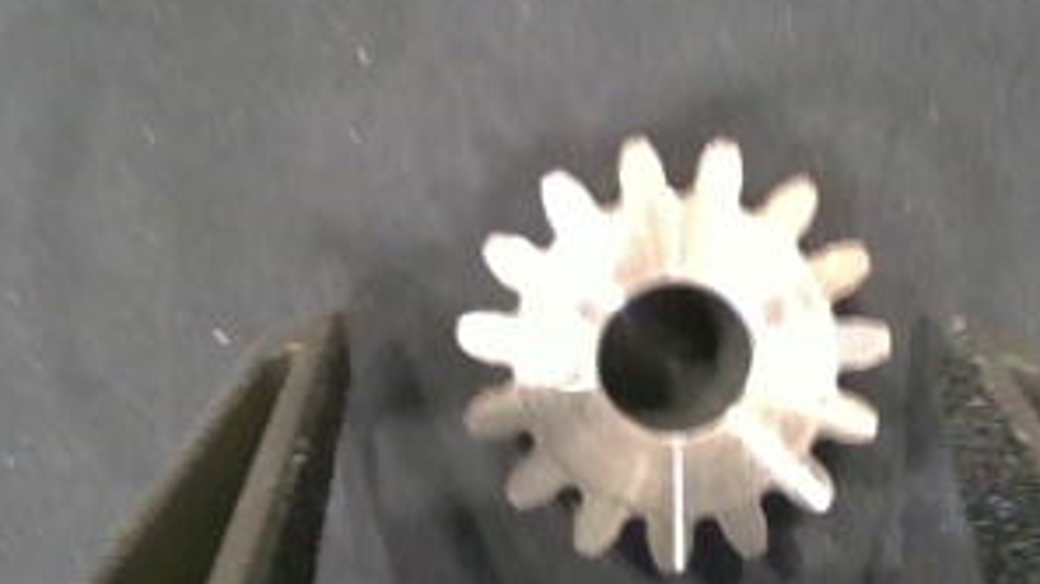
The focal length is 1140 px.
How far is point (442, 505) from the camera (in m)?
0.14
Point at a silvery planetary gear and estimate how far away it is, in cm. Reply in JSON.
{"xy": [674, 347], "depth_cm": 12.9}
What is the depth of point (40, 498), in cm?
13.6
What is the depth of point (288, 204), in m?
0.13
